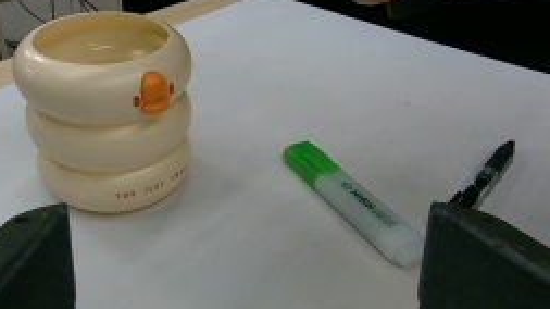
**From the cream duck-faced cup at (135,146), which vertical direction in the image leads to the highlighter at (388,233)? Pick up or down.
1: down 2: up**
1

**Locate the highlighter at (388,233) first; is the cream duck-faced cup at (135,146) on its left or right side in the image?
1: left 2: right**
1

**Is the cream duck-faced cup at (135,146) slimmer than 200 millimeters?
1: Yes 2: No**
1

